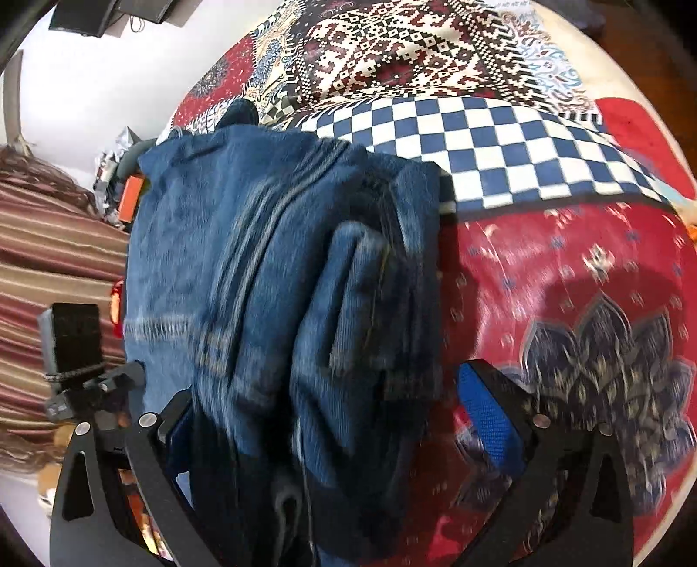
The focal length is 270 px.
**Question:** Depth check: which is nearer the camera, the spot at 472,413 or the spot at 431,292?
**Answer:** Going with the spot at 472,413.

**Question:** How far off is the spot at 168,104 from whoever took this picture (centimeters)?
**Answer:** Approximately 102.3cm.

**Question:** how far between the spot at 128,233 and the spot at 168,104
Report lengths in centimeters.
**Answer:** approx 94.2cm

**Question:** Range to the spot at 482,216 (centimeters)?
**Answer:** Roughly 10.4cm.

**Question:** How far back from the lens is the spot at 407,405 (centimeters)?
**Answer:** Maybe 9.7cm.

**Question:** How far is the spot at 128,233 from where the picture was taken (centimeters)?
**Answer:** 144.2cm or so.

**Question:** distance from camera to the spot at 447,275 (centimeters)?
**Answer:** The depth is 11.1cm.

